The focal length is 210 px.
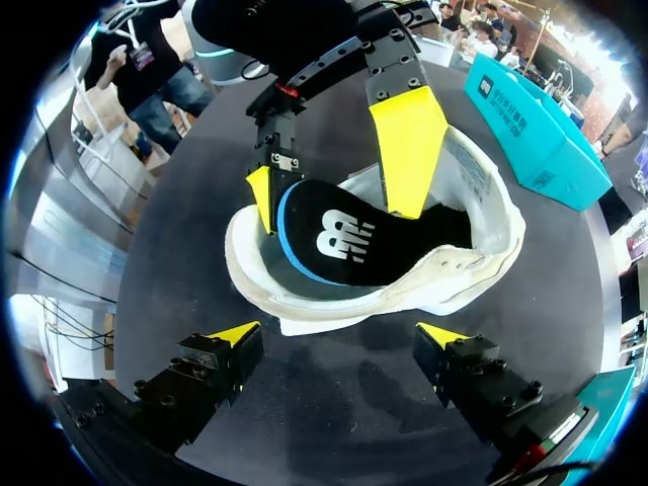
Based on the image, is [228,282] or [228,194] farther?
[228,194]

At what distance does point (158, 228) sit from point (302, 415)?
0.304m

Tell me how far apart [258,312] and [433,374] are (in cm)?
16.7

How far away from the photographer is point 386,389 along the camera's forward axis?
0.166 meters

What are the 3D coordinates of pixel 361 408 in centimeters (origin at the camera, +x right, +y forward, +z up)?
(2.2, 15.9, -15.0)

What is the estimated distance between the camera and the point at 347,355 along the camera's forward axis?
0.588 ft

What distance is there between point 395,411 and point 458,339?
14.5 cm

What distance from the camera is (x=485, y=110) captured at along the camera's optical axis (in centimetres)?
32.3

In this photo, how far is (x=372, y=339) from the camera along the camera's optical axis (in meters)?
0.185

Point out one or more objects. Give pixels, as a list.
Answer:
- insole (344, 244)

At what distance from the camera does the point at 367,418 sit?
0.155 m

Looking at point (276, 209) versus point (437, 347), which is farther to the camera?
point (276, 209)

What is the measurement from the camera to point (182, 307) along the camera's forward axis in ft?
0.623

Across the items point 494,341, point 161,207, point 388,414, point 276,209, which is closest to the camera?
point 276,209

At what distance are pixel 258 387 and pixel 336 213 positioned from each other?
0.587 feet

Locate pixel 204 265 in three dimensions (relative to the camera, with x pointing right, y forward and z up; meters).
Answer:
(-0.154, 0.209, -0.019)

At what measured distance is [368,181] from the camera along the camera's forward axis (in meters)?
0.133

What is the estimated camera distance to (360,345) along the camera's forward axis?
183mm
